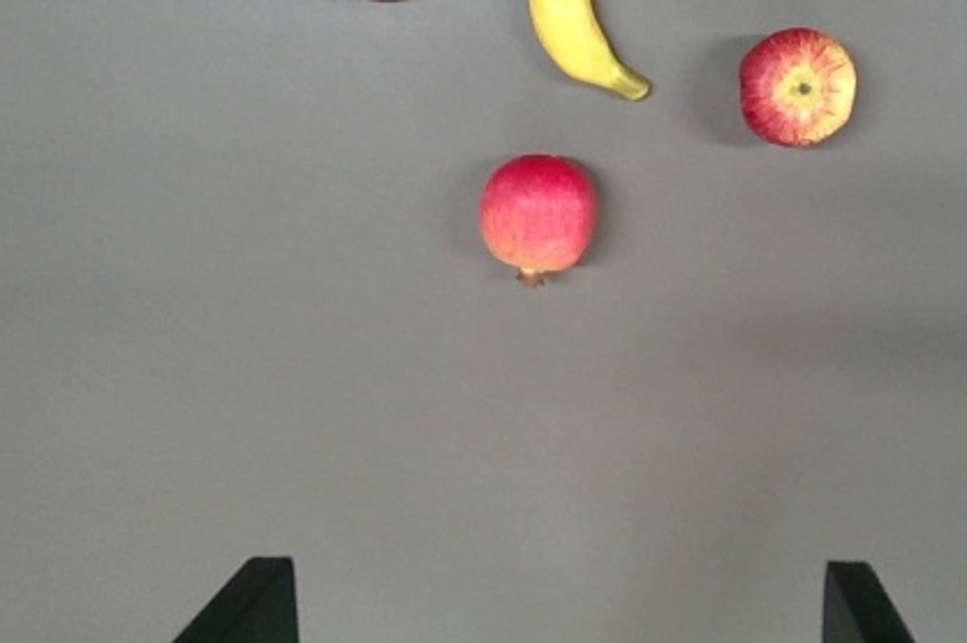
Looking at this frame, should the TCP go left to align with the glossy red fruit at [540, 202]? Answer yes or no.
Yes
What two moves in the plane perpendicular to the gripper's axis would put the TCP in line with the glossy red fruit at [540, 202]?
3.8 cm to the left, 6.9 cm up
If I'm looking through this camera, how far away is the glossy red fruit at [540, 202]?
56.9 cm
